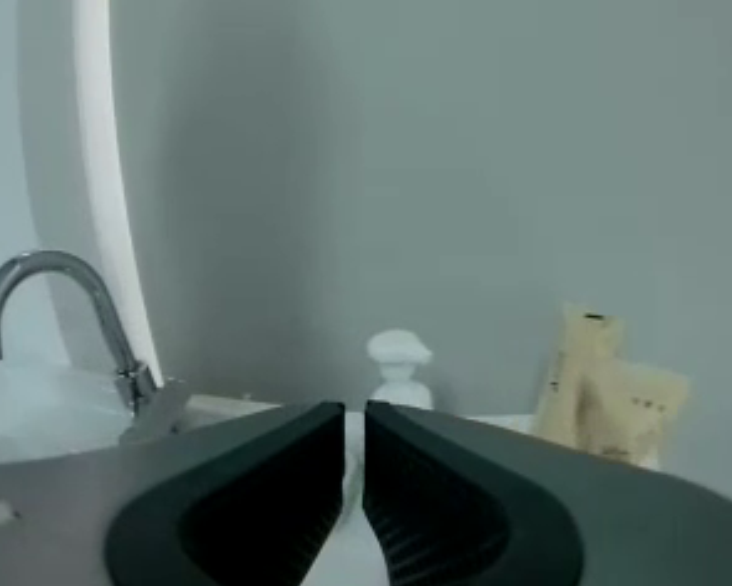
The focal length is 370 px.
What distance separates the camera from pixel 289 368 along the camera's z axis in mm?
567

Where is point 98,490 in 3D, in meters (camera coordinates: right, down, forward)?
(-0.048, 0.038, 0.057)

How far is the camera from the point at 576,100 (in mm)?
342

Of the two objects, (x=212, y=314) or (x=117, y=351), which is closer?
(x=117, y=351)

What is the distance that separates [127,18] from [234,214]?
410 millimetres

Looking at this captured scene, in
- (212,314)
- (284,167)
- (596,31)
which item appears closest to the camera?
(596,31)

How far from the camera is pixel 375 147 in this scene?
424mm

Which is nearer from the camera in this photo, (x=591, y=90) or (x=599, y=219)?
(x=591, y=90)

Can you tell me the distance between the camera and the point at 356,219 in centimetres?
46.1

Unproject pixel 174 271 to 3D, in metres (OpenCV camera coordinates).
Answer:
(-0.317, -0.028, 0.583)

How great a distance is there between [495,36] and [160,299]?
648mm

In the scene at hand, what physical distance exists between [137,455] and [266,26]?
1.699ft

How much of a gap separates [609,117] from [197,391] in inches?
29.53

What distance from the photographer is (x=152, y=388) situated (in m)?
0.39

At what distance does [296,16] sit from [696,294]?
609 millimetres

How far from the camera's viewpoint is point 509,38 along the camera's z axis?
0.34 metres

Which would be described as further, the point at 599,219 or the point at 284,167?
the point at 284,167

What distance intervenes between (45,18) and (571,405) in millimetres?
856

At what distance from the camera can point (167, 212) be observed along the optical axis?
1.807ft

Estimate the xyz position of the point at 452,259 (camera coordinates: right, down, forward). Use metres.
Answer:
(0.104, -0.039, 0.442)

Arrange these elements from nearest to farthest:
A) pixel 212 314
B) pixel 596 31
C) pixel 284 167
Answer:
1. pixel 596 31
2. pixel 284 167
3. pixel 212 314

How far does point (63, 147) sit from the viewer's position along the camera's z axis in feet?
1.57

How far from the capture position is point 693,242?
35.1 cm
